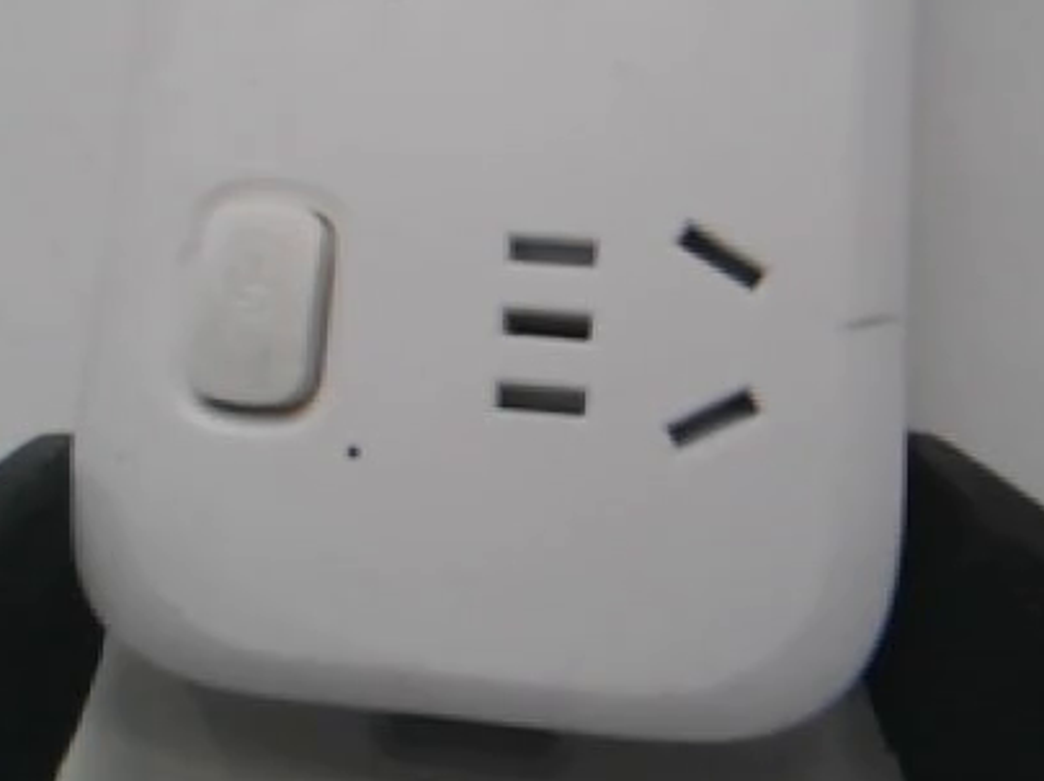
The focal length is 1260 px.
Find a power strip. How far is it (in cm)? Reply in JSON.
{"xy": [496, 387], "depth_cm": 10.5}
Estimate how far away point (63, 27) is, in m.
0.150
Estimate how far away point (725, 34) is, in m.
0.111
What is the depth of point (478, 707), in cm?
10.1
